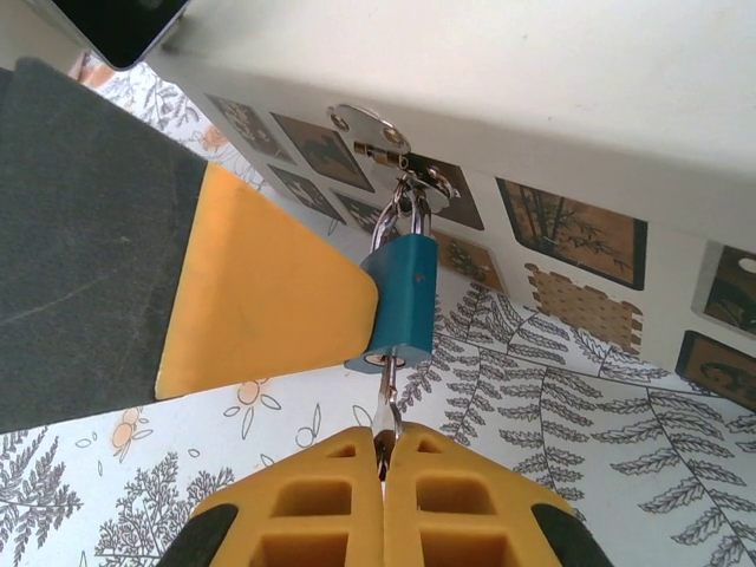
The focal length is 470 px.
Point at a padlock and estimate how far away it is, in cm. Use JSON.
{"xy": [403, 265], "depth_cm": 9.0}
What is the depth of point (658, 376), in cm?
11.7
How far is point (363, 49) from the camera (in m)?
0.09
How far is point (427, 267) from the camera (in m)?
0.09
